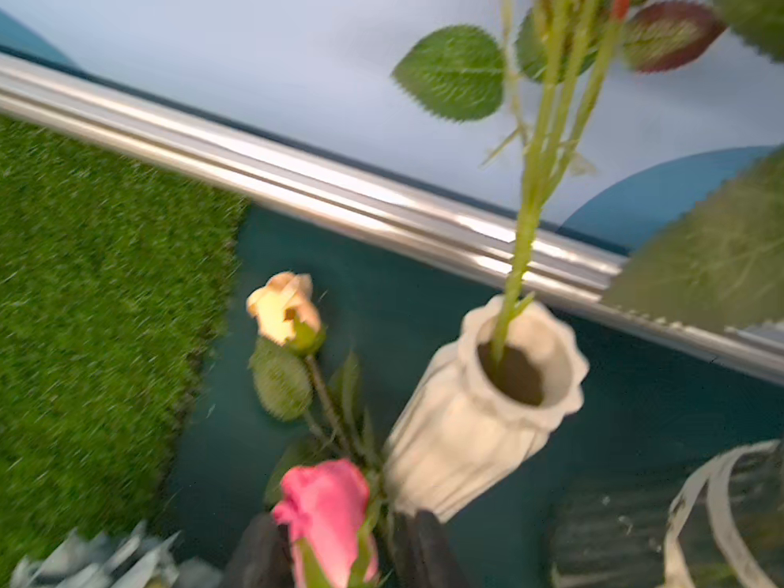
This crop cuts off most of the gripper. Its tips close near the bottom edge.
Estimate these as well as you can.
1. How much farther forward along the gripper's axis is the pink rosebud @ x=324, y=510 than the fingertips? Answer in centimeters.
12.0
2. Q: lateral offset of the pink rosebud @ x=324, y=510 from the end effector's fingertips. Answer in centimeters. Positive means left.
+0.5
